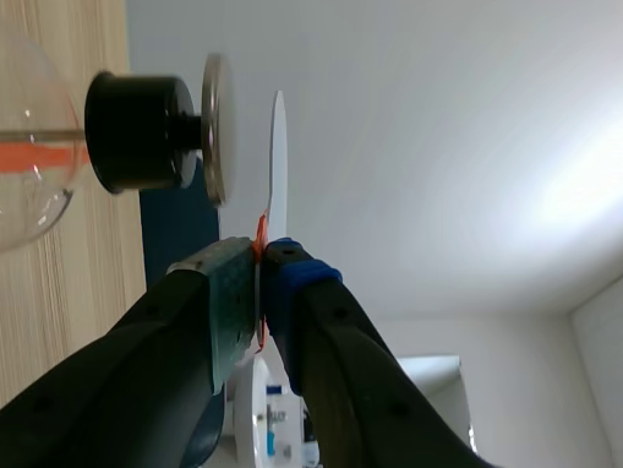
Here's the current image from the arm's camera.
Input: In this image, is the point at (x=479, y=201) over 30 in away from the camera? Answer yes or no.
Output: yes
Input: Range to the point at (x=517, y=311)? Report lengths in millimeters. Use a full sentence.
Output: The point at (x=517, y=311) appears at a camera distance of 2724 mm.
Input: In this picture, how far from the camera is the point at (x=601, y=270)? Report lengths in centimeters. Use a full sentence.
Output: From the viewpoint of this photo, the point at (x=601, y=270) is 226.5 cm away.
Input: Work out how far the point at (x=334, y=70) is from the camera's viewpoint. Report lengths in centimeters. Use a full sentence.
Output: The point at (x=334, y=70) lies at roughly 115.8 cm from the camera.
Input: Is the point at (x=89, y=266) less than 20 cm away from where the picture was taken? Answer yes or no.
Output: no
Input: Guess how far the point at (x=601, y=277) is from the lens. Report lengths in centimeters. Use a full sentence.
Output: In camera coordinates, the point at (x=601, y=277) has a depth of 233.7 cm.
